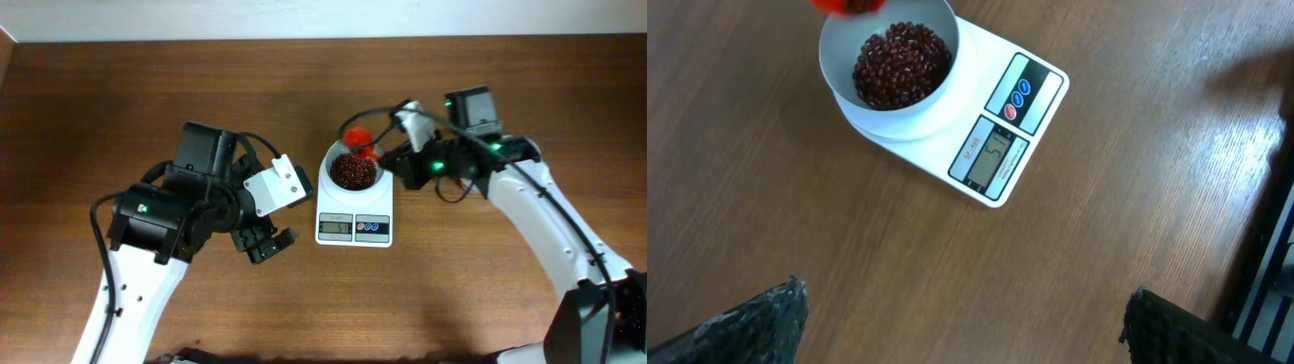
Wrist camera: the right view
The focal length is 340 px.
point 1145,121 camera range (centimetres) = 34.4
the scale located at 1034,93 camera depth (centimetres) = 33.9
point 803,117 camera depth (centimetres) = 37.5
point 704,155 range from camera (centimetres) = 37.8
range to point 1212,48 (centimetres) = 34.9
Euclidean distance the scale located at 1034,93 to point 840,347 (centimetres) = 31.7
